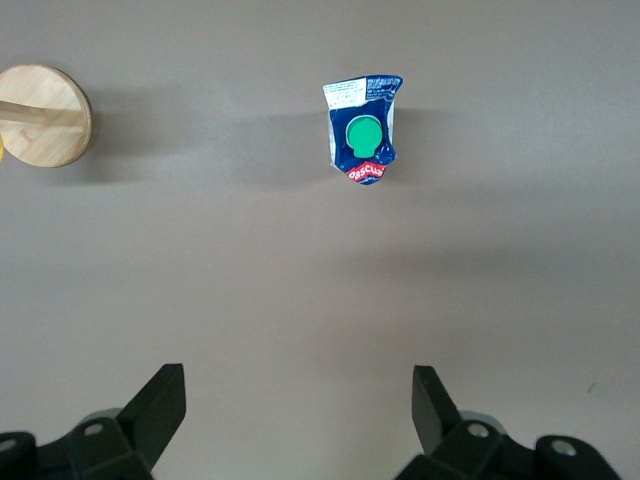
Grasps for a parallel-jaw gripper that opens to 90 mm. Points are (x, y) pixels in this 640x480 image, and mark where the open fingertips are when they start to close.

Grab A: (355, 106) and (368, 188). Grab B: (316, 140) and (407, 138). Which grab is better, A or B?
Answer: B

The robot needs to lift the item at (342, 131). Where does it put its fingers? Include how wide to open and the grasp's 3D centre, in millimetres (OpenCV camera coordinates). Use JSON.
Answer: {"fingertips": [[320, 135], [402, 135]], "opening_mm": 79, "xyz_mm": [36, -103, 368]}

